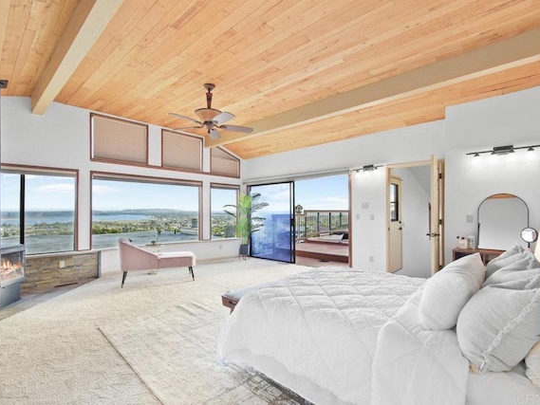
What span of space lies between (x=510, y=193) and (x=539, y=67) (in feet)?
5.15

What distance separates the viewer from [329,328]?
5.66ft

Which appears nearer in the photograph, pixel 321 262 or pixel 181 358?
pixel 181 358

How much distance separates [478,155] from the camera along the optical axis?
171 inches

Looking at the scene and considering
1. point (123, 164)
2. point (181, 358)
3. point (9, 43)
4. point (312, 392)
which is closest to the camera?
point (312, 392)

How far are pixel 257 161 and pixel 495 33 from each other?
18.0 feet

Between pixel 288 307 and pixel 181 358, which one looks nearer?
pixel 288 307

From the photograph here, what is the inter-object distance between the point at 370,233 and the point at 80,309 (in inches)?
192

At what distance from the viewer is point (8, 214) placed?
15.1 ft

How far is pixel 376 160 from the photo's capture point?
224 inches

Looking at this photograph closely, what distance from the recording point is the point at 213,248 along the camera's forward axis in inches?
284

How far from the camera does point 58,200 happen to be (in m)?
5.08

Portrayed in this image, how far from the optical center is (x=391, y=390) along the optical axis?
4.67ft

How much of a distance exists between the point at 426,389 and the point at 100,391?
2.02 metres

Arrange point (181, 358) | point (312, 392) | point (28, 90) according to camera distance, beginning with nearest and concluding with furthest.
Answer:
point (312, 392)
point (181, 358)
point (28, 90)

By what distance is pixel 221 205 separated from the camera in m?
7.67

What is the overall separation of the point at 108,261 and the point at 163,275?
1.09 m

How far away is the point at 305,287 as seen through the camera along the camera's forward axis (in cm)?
230

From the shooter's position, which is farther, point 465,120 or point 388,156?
point 388,156

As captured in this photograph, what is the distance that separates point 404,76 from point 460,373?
3.51m

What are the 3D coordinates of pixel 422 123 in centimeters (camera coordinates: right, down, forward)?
(257, -133, 510)

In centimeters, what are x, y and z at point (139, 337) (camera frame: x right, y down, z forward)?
(-128, 131, 283)

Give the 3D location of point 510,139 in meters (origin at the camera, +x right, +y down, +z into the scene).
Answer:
(3.25, -0.85, 4.14)
